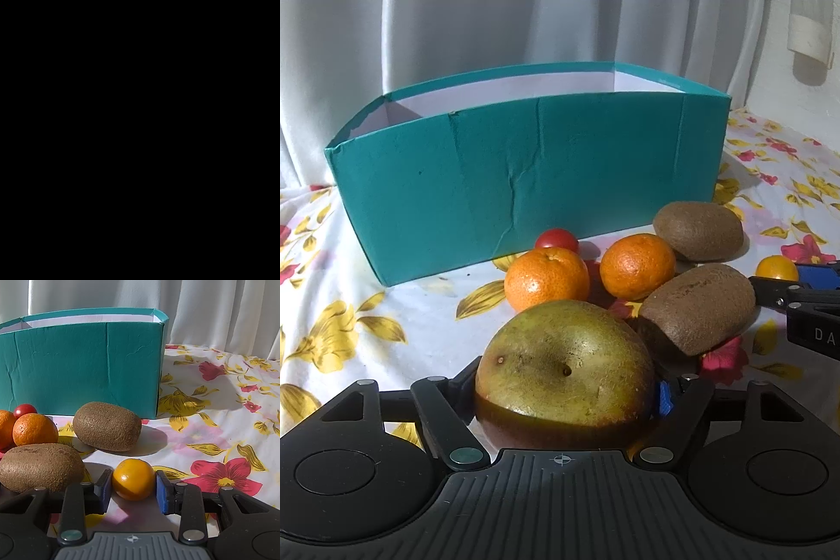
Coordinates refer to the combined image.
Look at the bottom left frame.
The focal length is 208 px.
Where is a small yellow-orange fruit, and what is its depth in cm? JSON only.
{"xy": [134, 480], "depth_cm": 12.3}
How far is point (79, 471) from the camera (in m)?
0.144
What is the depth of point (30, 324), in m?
0.355
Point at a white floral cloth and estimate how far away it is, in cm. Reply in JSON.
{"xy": [254, 432], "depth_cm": 21.9}
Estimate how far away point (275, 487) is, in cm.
15.3
